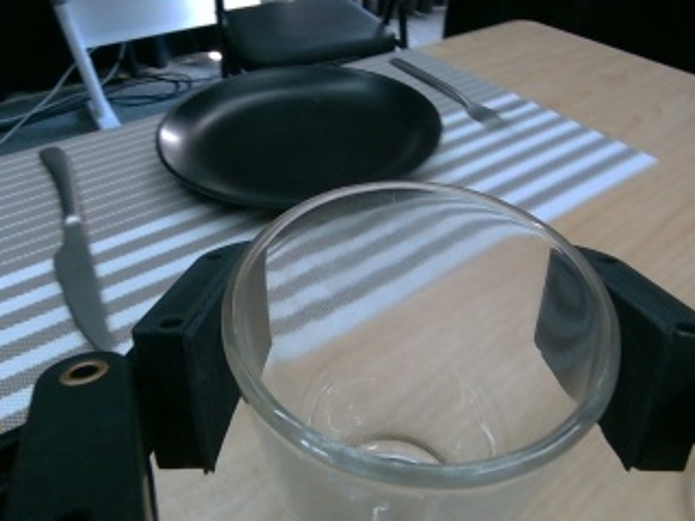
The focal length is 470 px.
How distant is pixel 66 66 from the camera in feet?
5.923

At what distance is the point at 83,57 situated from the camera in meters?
1.464

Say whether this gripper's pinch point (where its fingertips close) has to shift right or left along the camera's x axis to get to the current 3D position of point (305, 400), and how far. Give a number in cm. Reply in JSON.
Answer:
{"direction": "left", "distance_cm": 2.5}

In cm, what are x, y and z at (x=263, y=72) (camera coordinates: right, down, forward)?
(-7.4, -16.8, 42.3)

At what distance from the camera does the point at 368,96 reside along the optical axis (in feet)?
1.340

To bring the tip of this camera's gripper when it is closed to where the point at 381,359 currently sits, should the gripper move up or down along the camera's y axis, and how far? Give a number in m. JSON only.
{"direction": "down", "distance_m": 0.022}

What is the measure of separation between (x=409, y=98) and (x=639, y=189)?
189 mm

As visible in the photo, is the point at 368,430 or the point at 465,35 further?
the point at 465,35

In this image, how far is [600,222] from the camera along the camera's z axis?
31.1 centimetres

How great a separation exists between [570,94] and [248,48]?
0.750 metres

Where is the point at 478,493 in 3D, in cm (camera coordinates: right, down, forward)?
(1.7, 3.0, 6.0)

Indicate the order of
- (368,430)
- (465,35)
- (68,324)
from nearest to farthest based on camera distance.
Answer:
(368,430) → (68,324) → (465,35)

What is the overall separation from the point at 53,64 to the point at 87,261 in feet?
6.304

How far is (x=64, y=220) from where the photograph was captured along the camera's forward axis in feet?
1.023

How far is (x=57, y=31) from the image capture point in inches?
68.08

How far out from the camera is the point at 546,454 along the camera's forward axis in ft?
0.200

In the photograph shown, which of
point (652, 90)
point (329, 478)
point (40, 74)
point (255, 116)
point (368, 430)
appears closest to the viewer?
point (329, 478)

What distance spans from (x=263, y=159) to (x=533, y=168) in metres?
0.206

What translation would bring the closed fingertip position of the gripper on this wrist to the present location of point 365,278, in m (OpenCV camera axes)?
(-0.008, -0.003, 0.011)

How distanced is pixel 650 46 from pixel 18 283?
4.718 feet

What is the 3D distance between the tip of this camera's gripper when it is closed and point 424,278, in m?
0.014

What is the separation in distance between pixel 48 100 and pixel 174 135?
1.801m

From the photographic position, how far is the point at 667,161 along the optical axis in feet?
1.197

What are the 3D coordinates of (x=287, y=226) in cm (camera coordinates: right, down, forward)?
(-1.2, -0.7, 9.8)

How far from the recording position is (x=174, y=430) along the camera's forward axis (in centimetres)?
7.5

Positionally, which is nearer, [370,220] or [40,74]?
[370,220]

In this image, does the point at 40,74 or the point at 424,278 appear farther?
the point at 40,74
